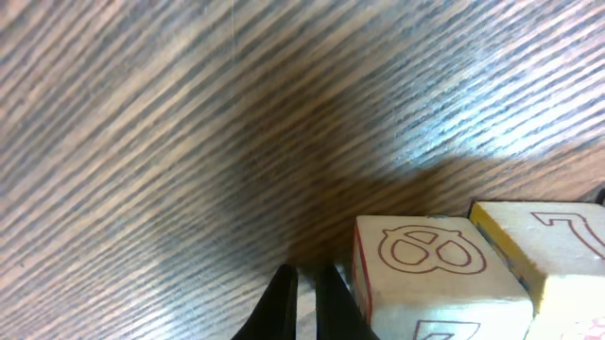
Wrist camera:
Prompt: How far must the arm move sideways so the gripper is aligned with the red-line drawing near 429,237?
Response: Close to 3.2 cm to the right.

Prompt: Sideways distance, fingertips to the pretzel block near 438,289?
Response: Looks like 2.8 cm to the right.

Prompt: Estimate the vertical offset, in the gripper's own frame, from the end-effector axis to the red-line drawing near 429,237.
Response: Should be 2.4 cm up.

